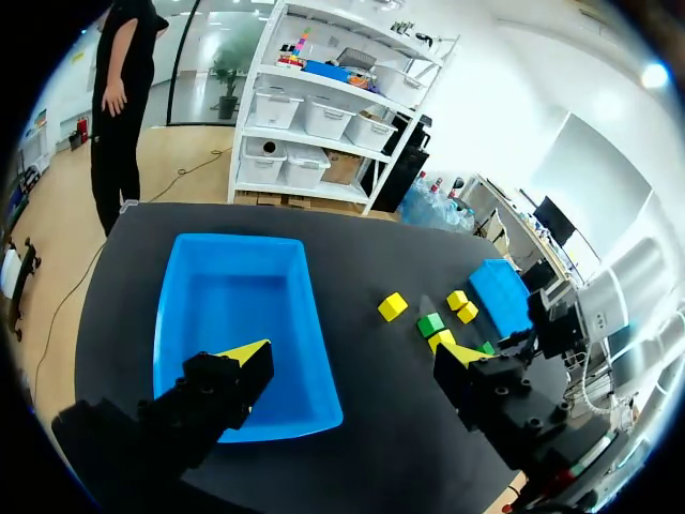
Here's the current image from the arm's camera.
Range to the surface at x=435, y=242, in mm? about 593mm
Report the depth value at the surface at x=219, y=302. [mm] about 257mm
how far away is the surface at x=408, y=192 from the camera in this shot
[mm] about 1999mm
